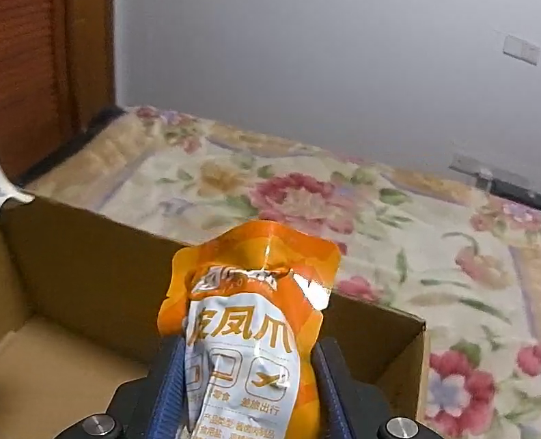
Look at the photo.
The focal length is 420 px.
[request] I want the one farther from the camera, point column 412, row 52 or point column 99, row 360.
[reply] Point column 412, row 52
[request] distance camera point column 80, row 50
(Unit: centimetres) Roughly is fine. Don't use digits.
[reply] One hundred eleven centimetres
[request] How far does the camera sit from point column 496, row 307 in centimetres? Roughly is fine. Don't use digits.
[reply] Seventy-nine centimetres
[request] What's the camera depth reading for point column 268, row 269 in centimetres? Roughly is fine. Don't use digits.
[reply] Thirteen centimetres
